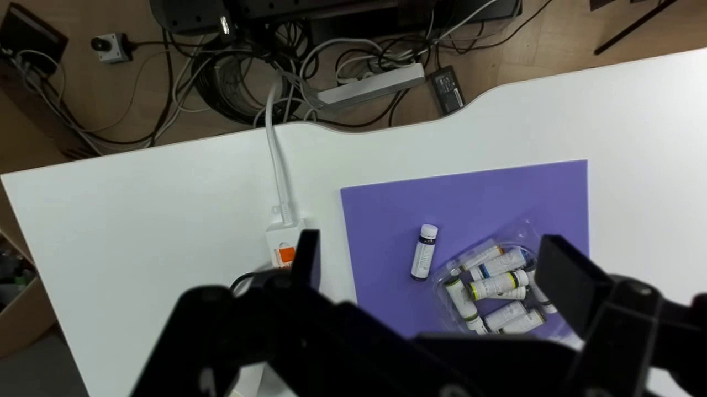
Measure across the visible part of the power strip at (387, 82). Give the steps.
Actual size ≈ 31.1 cm
Edges: (323, 102), (424, 72)
Size in pixels = √((424 - 323)² + (102 - 72)²) = 105 px
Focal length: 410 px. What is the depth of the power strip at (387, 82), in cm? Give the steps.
Depth = focal length · actual size / size in pixels = 410 · 31.1 / 105 = 121.4 cm
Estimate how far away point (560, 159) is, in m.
0.528
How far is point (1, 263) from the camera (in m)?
1.128
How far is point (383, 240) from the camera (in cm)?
58.2
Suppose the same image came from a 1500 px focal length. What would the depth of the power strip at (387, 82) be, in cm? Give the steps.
Depth = focal length · actual size / size in pixels = 1500 · 31.1 / 105 = 444.3 cm
